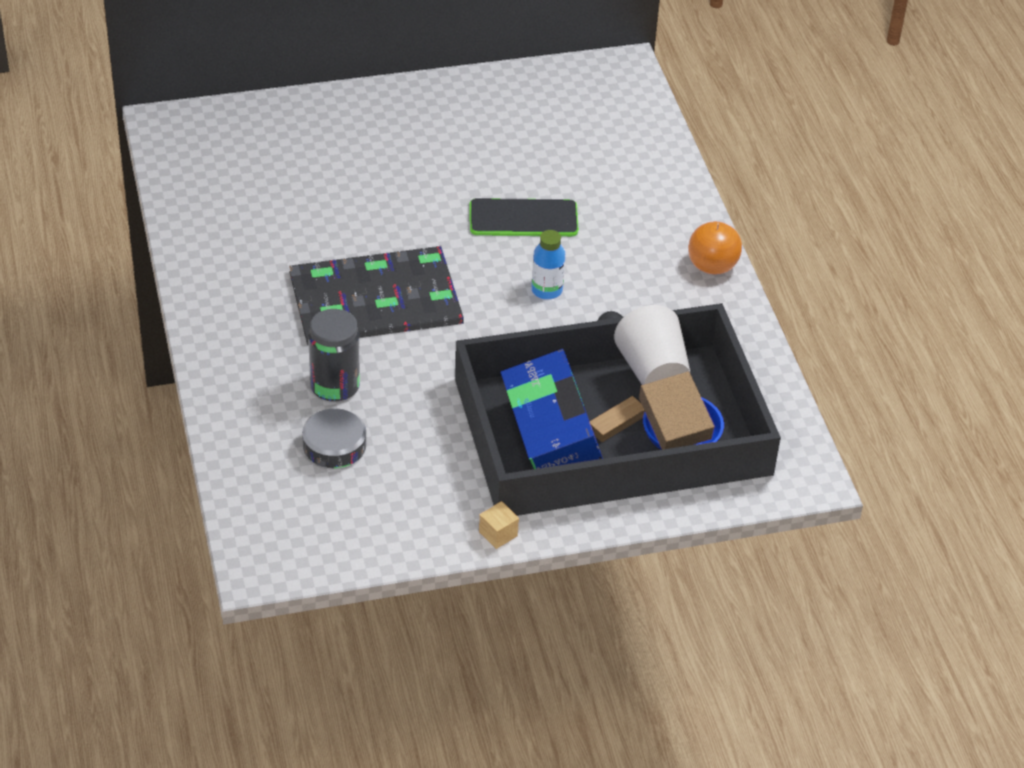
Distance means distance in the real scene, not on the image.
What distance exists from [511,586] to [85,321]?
96.3 cm

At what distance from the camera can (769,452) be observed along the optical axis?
299.1cm

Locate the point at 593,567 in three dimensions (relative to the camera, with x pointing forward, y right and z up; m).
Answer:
(3.715, 0.134, -0.301)

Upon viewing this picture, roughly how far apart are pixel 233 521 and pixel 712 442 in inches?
24.87

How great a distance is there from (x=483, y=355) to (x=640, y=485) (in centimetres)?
29.5

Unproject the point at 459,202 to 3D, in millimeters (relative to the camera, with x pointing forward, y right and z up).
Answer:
(3387, -78, 271)

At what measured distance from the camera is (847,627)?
364.9 cm

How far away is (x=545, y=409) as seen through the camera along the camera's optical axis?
2.992 meters

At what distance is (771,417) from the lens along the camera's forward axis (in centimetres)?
299.9

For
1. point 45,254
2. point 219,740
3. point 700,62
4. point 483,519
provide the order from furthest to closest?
point 700,62 > point 45,254 > point 219,740 > point 483,519

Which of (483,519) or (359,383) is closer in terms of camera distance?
(483,519)

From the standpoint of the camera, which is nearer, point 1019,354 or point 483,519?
point 483,519

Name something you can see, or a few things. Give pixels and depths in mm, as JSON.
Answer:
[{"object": "bottle", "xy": [548, 266], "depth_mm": 3202}]

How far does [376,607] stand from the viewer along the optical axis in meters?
3.640

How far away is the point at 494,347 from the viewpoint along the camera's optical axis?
3090mm

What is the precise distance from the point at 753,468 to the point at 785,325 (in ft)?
3.798

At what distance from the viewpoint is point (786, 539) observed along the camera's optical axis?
12.379 feet

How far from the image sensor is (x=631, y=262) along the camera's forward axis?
331.0 centimetres
